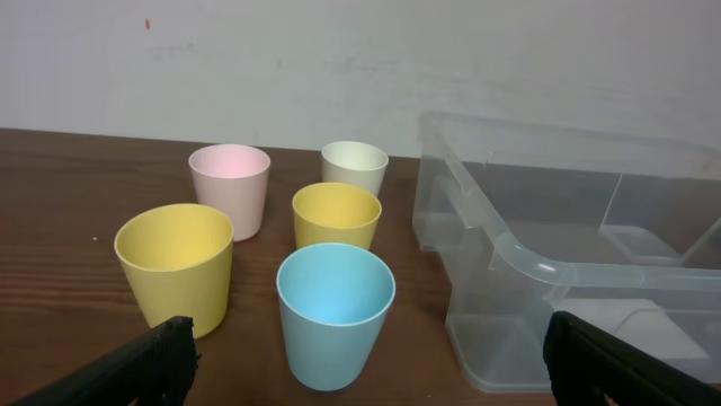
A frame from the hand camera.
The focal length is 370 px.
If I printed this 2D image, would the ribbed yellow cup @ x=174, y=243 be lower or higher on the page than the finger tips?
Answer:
higher
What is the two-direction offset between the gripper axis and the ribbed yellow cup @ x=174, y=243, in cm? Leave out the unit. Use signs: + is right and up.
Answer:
[-15.1, -8.4]
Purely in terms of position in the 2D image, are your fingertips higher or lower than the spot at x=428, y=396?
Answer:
higher
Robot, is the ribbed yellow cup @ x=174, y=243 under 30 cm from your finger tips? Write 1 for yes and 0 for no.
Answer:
1
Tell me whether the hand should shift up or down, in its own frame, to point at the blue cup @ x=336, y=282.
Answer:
down
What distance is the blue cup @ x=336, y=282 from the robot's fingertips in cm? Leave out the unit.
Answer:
18.5
